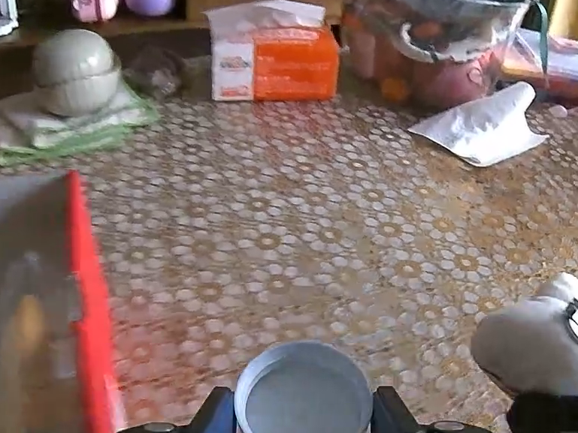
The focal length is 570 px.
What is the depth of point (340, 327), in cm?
37.1
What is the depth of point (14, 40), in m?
1.54
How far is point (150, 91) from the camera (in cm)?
57.5
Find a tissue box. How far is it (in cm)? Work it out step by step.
Location: (272, 49)
Opposite edges: (211, 51), (339, 49)
Size in pixels = √((339 − 211)² + (51 − 49)²) = 128 px
Actual size ≈ 13.0 cm
Depth = focal length × actual size ÷ size in pixels = 570 × 13.0 ÷ 128 = 57.9 cm
